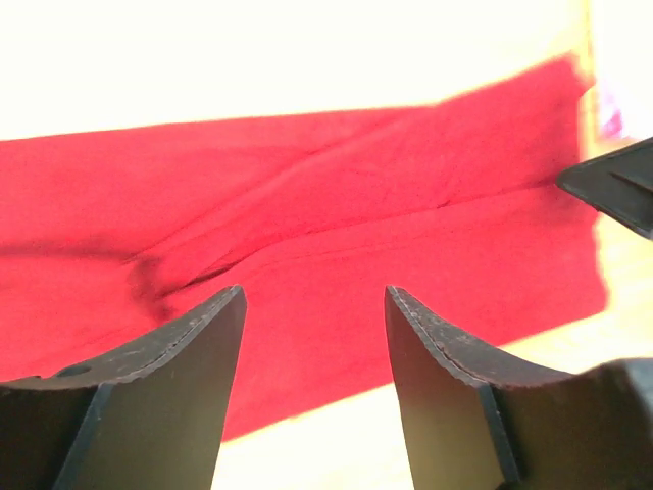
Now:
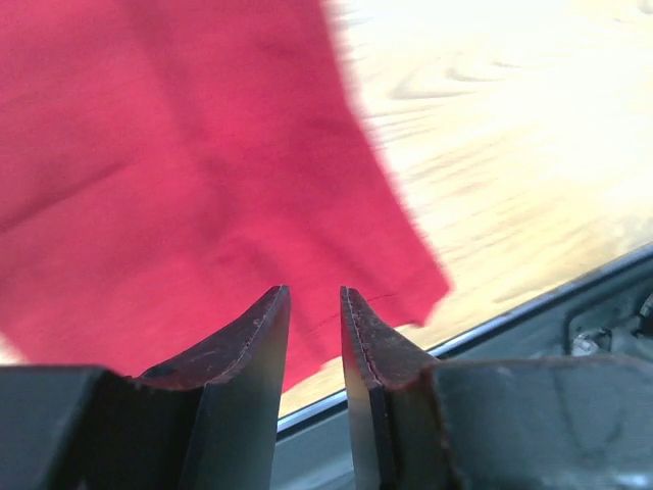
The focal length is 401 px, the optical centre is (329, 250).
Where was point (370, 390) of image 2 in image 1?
on the gripper
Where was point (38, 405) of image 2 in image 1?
on the gripper
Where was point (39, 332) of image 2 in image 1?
out of view
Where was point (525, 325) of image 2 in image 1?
out of view
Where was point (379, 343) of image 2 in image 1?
on the gripper
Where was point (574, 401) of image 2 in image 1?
on the gripper
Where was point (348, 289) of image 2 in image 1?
on the gripper
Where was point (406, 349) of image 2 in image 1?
on the gripper
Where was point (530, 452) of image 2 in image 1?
on the gripper
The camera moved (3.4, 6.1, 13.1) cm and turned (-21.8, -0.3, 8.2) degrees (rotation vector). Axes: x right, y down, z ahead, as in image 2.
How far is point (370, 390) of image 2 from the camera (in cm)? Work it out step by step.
In image 1: it moves with the camera, so can't triangulate
Depth ≈ 4.9 cm
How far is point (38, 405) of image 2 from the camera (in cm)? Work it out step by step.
In image 1: it moves with the camera, so can't triangulate
Depth ≈ 3.2 cm
